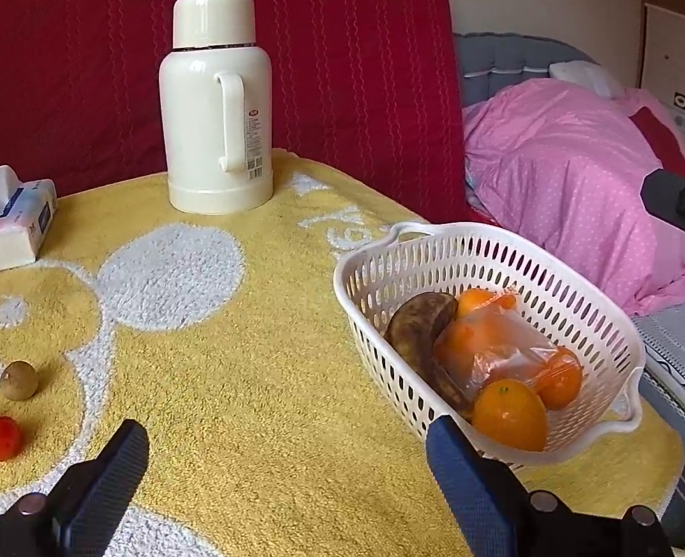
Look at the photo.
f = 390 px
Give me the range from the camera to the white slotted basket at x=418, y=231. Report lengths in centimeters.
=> 26 centimetres.
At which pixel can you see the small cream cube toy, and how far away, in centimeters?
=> The camera can't see the small cream cube toy from here.
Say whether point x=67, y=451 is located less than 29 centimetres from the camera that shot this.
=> Yes.
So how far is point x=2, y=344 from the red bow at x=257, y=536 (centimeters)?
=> I don't see the red bow anywhere in the frame.
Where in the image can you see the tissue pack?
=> x=7, y=229
